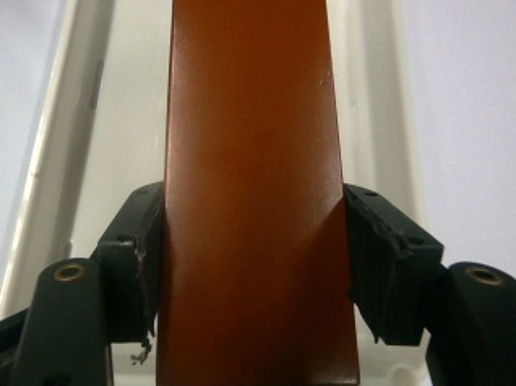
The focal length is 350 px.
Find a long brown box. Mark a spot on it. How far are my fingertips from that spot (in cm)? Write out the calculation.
Where the fingertips would meet: pixel (244, 214), depth: about 11.2 cm
Long brown box: pixel (257, 328), depth: about 7.5 cm
Ahead = object depth - fingertip depth = 7.5 - 11.2 = -3.7 cm
Right of the fingertips: about 0.0 cm
Down from the fingertips: about 2.2 cm
Distance = sqrt(ahead^2 + right^2 + down^2) = sqrt((-3.7)^2 + 0.0^2 + 2.2^2) = 4.3 cm
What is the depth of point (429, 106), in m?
0.265
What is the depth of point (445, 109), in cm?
26.7
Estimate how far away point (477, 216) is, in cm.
24.7
